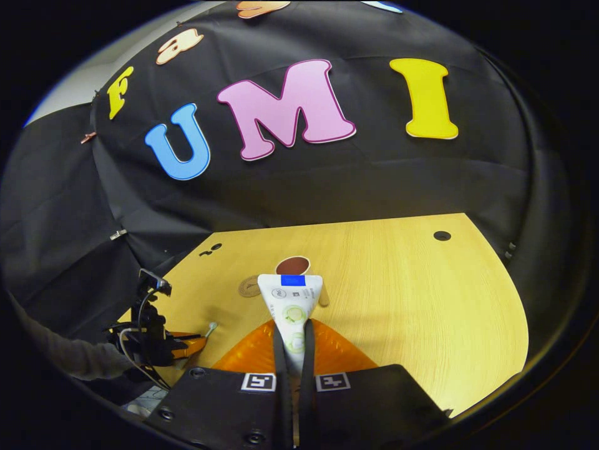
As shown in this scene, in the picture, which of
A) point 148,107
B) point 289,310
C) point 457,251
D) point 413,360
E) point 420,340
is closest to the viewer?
point 289,310

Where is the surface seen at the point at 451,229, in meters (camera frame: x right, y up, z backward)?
(0.474, -0.012, -0.496)

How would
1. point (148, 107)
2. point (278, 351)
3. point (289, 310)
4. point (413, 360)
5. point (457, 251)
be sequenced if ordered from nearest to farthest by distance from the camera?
point (278, 351) → point (289, 310) → point (413, 360) → point (457, 251) → point (148, 107)

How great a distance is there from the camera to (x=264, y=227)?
2.763 feet

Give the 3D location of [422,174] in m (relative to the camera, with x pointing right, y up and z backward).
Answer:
(0.380, 0.179, -0.519)

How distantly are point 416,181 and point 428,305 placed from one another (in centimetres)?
42.3

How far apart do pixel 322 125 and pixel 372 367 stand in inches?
22.85

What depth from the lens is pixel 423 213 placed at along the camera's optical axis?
1.997 feet

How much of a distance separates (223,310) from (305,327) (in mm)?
411

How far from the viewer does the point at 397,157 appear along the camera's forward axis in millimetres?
509

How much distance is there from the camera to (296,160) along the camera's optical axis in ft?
1.927

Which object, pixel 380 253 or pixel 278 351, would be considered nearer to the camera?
pixel 278 351

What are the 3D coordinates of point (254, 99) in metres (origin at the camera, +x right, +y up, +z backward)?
(-0.126, 0.417, -0.468)

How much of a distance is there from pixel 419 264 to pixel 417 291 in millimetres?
98

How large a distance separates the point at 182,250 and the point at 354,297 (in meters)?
0.941

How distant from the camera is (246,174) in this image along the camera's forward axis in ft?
2.143

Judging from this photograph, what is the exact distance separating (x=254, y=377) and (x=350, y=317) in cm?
33.5

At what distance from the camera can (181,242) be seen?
938 mm

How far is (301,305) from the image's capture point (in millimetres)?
127

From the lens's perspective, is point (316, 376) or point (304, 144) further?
point (304, 144)

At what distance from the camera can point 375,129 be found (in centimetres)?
47.2

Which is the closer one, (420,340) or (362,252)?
(420,340)

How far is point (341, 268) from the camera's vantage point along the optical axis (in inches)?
19.60
